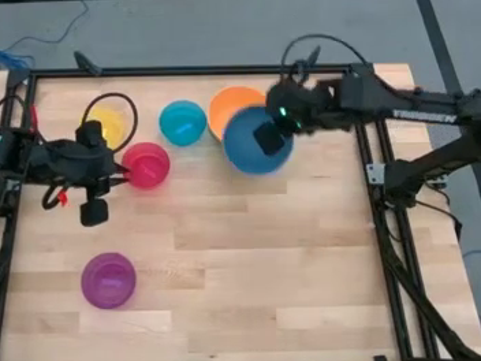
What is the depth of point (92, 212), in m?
0.745
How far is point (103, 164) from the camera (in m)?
0.717
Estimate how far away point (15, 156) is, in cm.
68.1
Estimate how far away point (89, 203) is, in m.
0.756
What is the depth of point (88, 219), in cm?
75.2
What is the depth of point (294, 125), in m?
0.835
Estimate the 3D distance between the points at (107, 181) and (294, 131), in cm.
37.9
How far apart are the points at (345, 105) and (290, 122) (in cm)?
16.7
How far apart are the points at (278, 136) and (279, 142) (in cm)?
1.4
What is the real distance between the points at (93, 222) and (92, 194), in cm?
5.0
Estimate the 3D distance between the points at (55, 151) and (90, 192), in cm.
15.0
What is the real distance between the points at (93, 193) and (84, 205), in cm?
2.7
